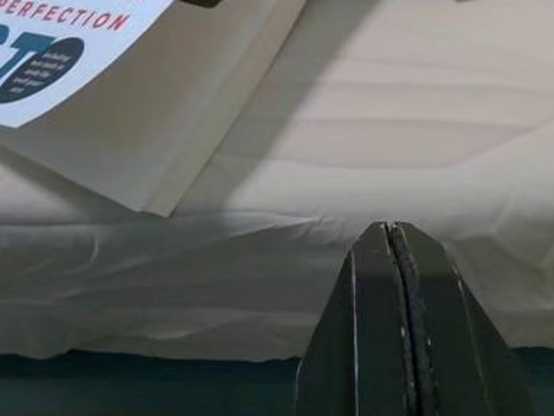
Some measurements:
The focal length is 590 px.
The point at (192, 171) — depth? 24.7 centimetres
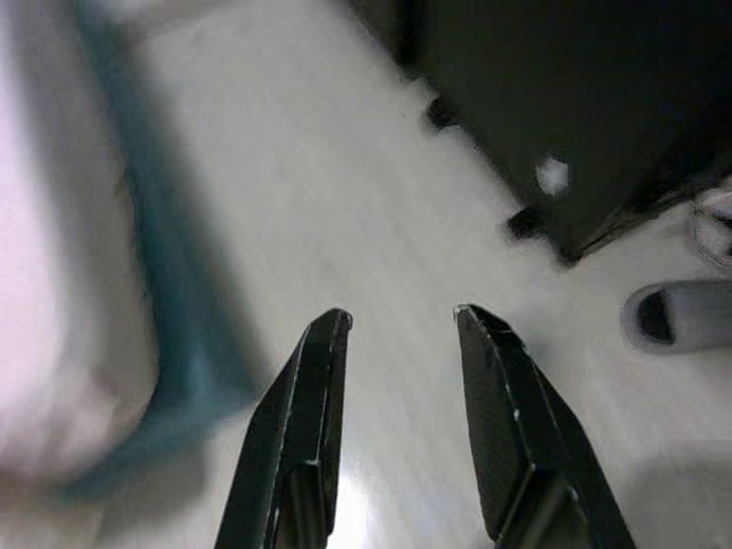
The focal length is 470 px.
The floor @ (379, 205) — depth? 86.7 centimetres
